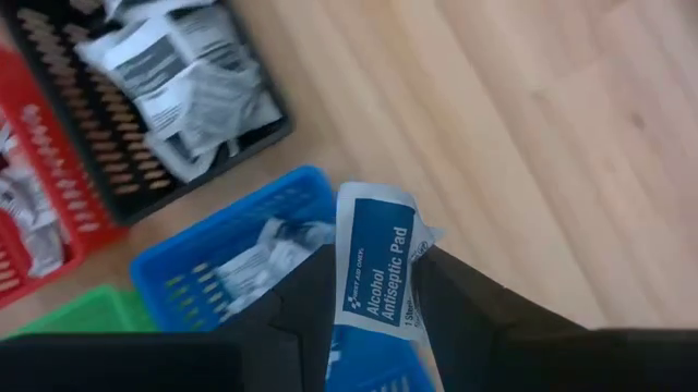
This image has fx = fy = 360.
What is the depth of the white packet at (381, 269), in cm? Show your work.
Real size ≈ 4.4 cm
Endpoints: (373, 330), (393, 186)
Apparent size = √((393 - 373)² + (330 - 186)²) = 145 px
Distance from the camera = focal length · real size / apparent size = 360 · 4.4 / 145 = 10.9 cm
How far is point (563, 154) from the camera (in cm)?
21.1
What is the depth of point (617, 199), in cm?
21.2
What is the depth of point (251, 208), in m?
0.179
